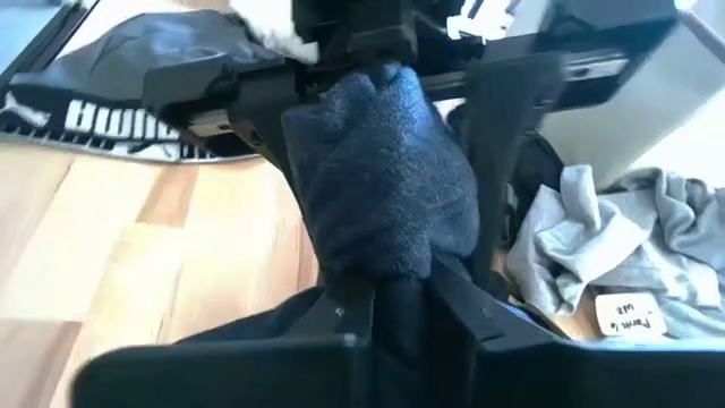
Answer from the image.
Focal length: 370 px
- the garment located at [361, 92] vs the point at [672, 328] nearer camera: garment located at [361, 92]
